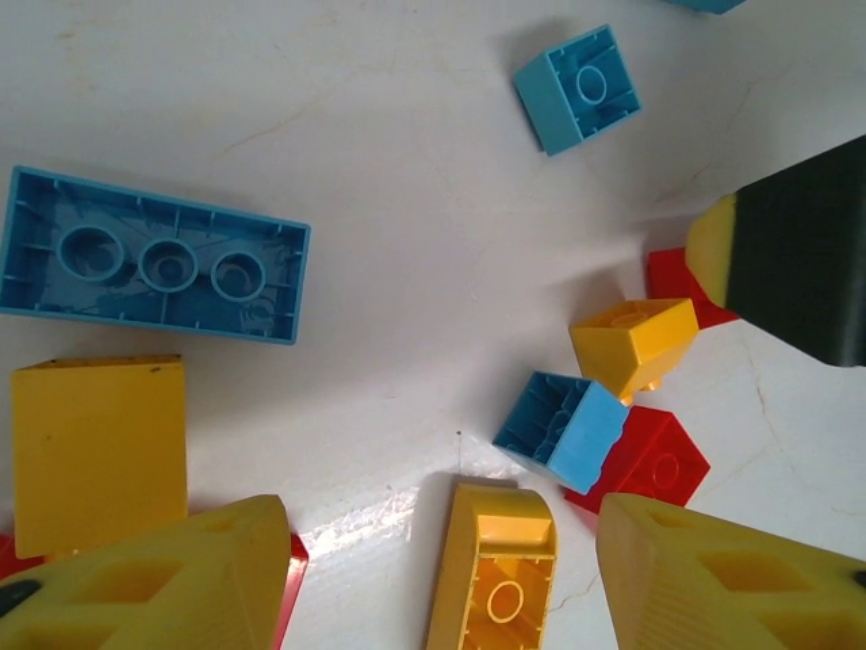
Which of the yellow lego at (501, 542) or the yellow-orange lego at (98, 423) would a right-to-left scan of the image pass over first?
A. the yellow-orange lego
B. the yellow lego
=> B
If the gripper closed right now aiming at the red lego at (669, 276), on which side of the gripper, from the camera's view, would the red lego at (669, 276) be left behind, left or right?
A. left
B. right
=> B
Looking from the bottom of the picture upward, is the yellow-orange lego at (98, 423) seen earlier than the red lego at (669, 276)?
A. yes
B. no
=> A
If someone looks at this photo as it is, which side, left or right, should they search for the yellow-orange lego at (98, 423)?
A. right
B. left
=> B
If I'm looking into the lens and want the red lego at (669, 276) moved next to the yellow lego at (501, 542), do I move it to my right or left?
A. right
B. left
=> A
To crop the red lego at (669, 276) out of the photo while keeping the yellow lego at (501, 542), which edge should you trim from: bottom or top?
A. top
B. bottom
=> A
